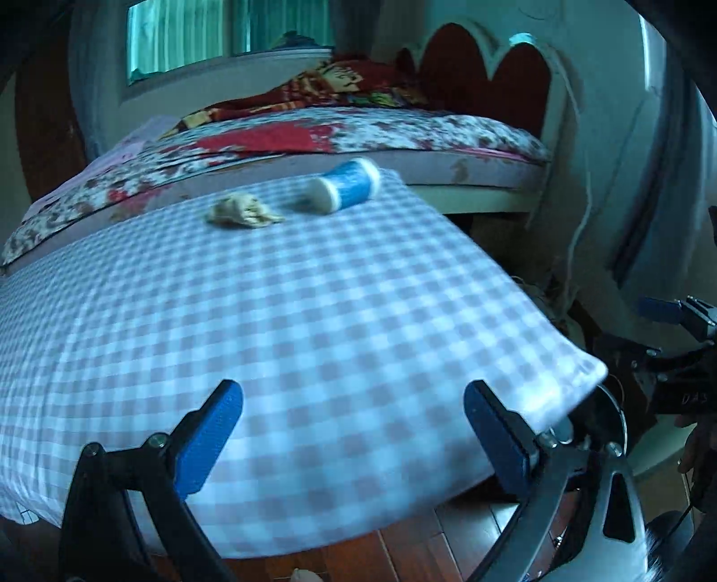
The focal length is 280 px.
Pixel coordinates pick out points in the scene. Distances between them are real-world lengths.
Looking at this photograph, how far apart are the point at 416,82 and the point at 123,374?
1.63 meters

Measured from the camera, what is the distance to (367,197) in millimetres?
373

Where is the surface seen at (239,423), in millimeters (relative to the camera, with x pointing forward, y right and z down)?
(162, -74, 79)

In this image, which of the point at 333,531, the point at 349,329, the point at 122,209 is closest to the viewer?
the point at 333,531

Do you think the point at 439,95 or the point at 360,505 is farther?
the point at 439,95

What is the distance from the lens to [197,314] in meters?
0.23

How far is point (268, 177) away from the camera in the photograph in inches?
20.64

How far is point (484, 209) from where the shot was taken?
79.4 centimetres

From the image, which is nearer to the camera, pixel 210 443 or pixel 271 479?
pixel 210 443

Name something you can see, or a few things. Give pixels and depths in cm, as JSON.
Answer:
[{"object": "blue cup", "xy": [344, 187], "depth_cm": 33.6}, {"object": "bed", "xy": [403, 130], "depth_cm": 56.4}, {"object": "table", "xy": [314, 314], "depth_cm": 23.2}]

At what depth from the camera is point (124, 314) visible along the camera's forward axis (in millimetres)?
231

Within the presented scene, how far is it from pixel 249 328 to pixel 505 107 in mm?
1232

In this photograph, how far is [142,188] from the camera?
1.417 ft

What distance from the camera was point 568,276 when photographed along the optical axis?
551mm

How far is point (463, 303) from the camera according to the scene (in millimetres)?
239

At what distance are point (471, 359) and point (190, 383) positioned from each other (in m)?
0.22

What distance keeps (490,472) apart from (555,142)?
108.7 centimetres

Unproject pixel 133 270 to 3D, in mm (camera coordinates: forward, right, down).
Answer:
(289, -297, -49)
